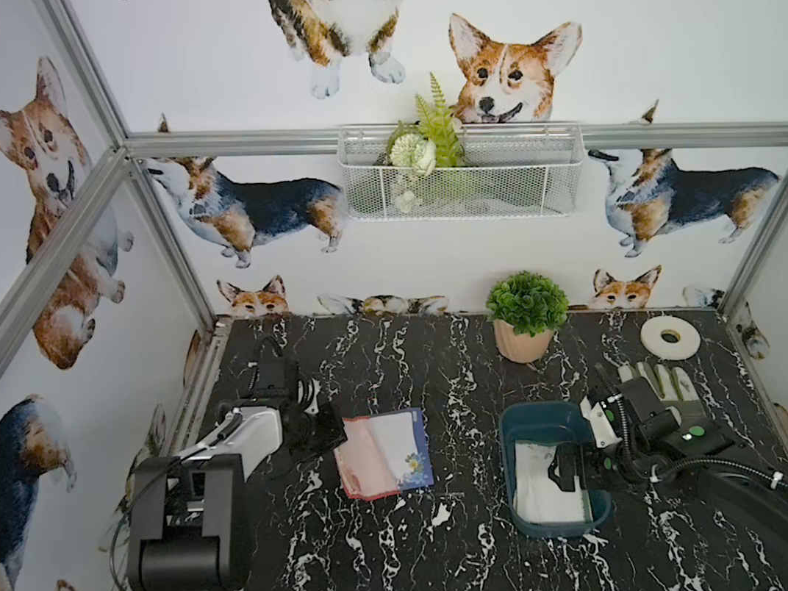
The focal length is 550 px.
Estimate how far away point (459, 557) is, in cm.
89.2
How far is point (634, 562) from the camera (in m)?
0.883
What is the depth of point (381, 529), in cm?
92.1
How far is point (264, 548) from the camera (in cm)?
90.2
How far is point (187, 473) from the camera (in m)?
0.533
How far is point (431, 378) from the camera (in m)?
1.133
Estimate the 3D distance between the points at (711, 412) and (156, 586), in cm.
97.2
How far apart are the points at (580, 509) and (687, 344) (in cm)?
48.4
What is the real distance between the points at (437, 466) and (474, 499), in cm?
9.3
